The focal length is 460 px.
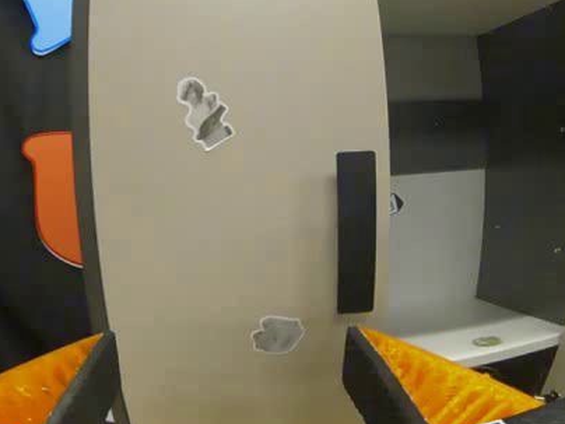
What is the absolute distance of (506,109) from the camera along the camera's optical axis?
0.57 metres

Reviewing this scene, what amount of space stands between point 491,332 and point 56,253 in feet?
2.75

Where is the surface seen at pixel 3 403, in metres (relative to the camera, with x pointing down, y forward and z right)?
(0.063, 0.094, -0.072)

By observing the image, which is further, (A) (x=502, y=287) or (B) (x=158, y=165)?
(A) (x=502, y=287)

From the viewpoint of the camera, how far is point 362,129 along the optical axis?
366 millimetres

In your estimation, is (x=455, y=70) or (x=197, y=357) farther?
(x=455, y=70)

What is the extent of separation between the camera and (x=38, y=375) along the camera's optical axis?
0.11 metres

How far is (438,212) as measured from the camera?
0.69 m

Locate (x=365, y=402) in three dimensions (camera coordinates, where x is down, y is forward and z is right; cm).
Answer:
(7.3, 13.7, 2.9)

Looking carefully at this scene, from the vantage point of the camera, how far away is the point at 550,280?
0.50 meters

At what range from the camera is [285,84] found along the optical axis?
35.3cm

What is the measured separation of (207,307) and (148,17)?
293 mm

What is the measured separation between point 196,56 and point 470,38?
49.9cm

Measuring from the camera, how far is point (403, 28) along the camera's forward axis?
567 mm

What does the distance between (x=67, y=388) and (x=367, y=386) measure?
0.09m

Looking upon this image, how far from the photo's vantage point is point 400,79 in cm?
63.2

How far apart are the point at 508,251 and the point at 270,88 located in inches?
18.74

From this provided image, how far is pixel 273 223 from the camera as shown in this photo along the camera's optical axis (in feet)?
1.24

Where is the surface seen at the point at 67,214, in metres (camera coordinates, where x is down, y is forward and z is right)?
(0.019, 0.867, -0.449)

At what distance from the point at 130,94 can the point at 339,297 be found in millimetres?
258

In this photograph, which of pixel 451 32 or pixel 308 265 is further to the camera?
pixel 451 32
